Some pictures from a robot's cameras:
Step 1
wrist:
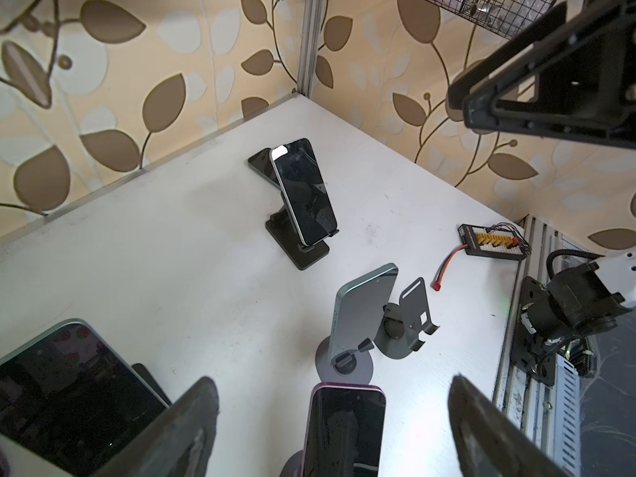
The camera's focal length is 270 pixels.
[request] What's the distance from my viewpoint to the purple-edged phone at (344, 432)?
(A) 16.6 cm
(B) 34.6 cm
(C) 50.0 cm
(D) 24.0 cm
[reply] D
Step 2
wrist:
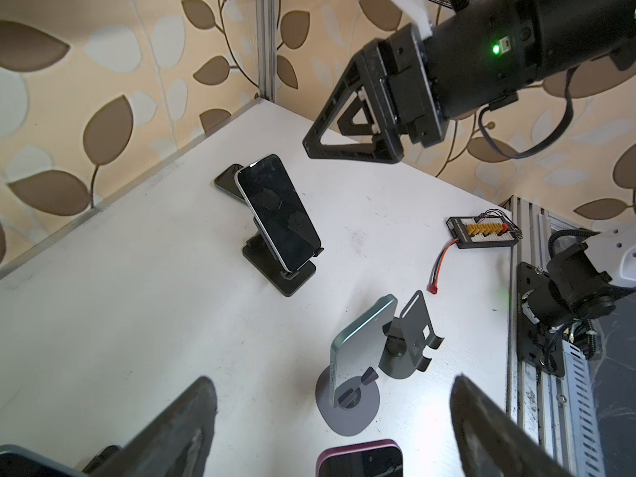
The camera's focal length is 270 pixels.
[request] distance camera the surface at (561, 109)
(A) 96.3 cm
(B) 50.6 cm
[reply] B
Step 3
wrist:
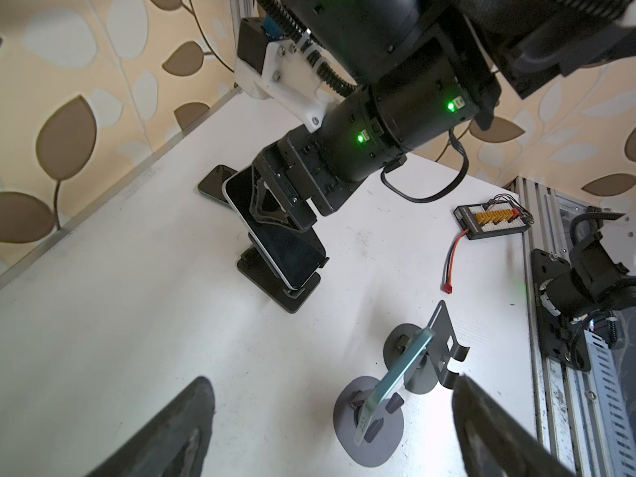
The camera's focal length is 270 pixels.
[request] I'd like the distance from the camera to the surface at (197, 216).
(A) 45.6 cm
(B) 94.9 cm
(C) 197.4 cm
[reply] A
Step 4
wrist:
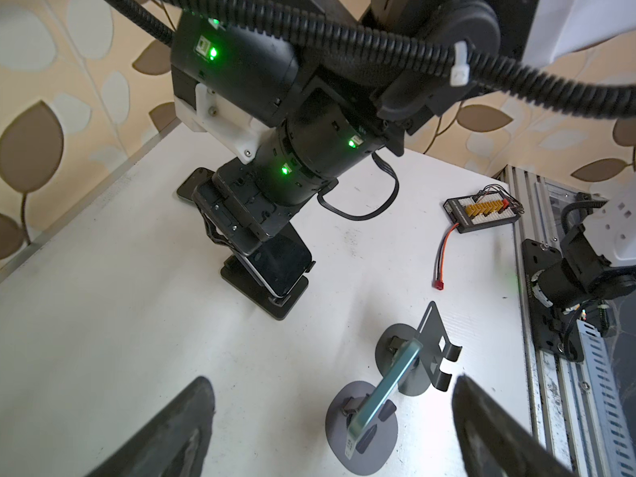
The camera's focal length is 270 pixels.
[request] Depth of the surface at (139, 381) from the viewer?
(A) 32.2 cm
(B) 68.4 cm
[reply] A
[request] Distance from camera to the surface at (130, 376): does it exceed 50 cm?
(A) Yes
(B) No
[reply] B
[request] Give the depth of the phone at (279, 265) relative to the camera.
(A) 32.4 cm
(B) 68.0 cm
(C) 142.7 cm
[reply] A
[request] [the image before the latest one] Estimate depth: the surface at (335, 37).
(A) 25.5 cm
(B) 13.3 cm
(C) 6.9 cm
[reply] B
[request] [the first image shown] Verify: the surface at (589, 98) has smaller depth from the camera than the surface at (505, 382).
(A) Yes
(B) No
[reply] A
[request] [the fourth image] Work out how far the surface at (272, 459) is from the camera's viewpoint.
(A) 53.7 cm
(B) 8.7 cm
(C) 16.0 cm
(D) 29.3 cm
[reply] D
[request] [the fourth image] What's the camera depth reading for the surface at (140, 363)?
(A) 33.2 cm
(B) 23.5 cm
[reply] A
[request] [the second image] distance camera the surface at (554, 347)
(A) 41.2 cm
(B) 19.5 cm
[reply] A
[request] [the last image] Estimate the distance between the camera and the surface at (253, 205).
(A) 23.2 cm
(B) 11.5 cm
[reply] A
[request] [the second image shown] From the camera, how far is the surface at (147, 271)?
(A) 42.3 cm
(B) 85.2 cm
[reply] A
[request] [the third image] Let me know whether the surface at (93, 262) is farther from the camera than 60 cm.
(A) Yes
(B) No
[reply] B
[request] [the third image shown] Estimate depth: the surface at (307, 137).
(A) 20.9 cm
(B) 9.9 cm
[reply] A
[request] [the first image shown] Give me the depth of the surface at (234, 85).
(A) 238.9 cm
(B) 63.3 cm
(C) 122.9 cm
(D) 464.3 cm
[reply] B
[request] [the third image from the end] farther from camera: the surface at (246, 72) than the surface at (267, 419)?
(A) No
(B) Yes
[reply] B
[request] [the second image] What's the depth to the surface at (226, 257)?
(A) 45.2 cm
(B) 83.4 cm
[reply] A
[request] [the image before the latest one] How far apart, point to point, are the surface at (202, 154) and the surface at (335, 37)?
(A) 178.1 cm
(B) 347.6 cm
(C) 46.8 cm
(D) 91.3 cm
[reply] C
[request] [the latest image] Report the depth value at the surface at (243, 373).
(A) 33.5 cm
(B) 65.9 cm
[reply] A
